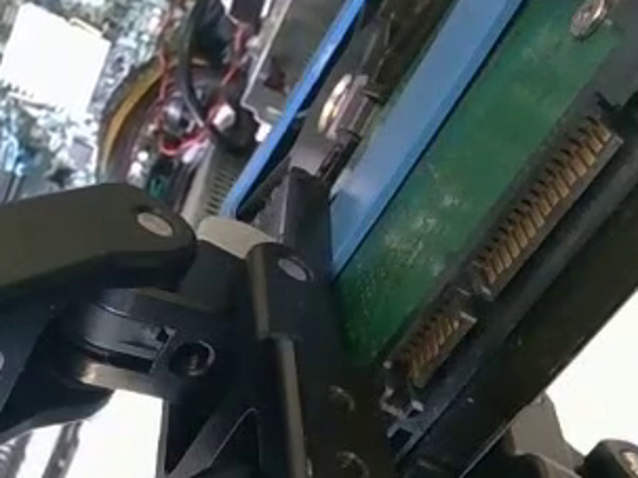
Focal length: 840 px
1. What's the distance from my viewpoint to the surface at (62, 335)? Report lengths in centimetres. Answer in a sentence.
The surface at (62, 335) is at a depth of 10.3 centimeters.
2. Guess how far the surface at (116, 348) is from the lens. Report lengths in centimetres. Answer in a sentence.
Looking through the camera, the surface at (116, 348) is about 10.7 centimeters away.
3. So how far away from us is the surface at (137, 76) in this picture? Report lengths in centimetres. Answer in a sentence.
From the lens, the surface at (137, 76) is about 36.7 centimeters away.
